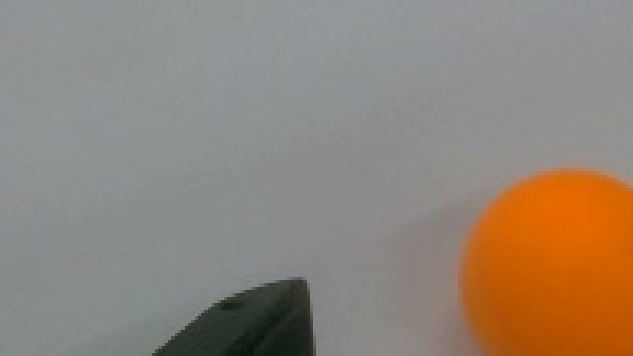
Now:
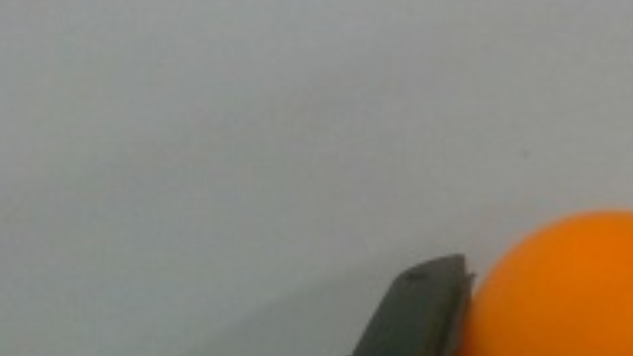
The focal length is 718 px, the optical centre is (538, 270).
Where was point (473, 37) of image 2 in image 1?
[516, 96]
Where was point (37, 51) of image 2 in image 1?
[137, 103]
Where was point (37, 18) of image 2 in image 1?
[138, 74]
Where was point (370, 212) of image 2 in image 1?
[421, 253]
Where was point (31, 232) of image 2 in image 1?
[129, 262]
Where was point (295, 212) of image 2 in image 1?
[354, 251]
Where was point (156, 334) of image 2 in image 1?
out of view
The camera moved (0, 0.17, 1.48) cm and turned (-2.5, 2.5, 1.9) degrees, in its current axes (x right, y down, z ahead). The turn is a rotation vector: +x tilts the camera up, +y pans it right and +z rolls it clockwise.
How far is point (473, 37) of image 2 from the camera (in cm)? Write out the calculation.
Match in image 1: (516, 96)
Lens distortion: small
With the camera's turn undone = (516, 96) rotated by (2.5, -2.5, -1.9) degrees = (478, 63)
Disparity in y = 63 - 37 = 26 px
Pixels from centre = 63 - 270 = -207 px
Depth = (focal length · move down - pixels from centre · move ahead) / disparity = (718 · 0.17 - (-207) · 1.48) / 26 = (122.06 - (-306.36)) / 26 = 428.42 / 26 = 16.5 cm
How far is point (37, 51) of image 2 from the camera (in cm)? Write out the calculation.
Match in image 1: (137, 103)
Lens distortion: small
With the camera's turn undone = (137, 103) rotated by (2.5, -2.5, -1.9) degrees = (84, 79)
Disparity in x = 84 - 37 = 47 px
Pixels from centre = 84 - 538 = -454 px
Depth = (focal length · move right - pixels from centre · move ahead) / disparity = (718 · 0 - (-454) · 1.48) / 47 = (0 - (-671.92)) / 47 = 671.92 / 47 = 14.3 cm
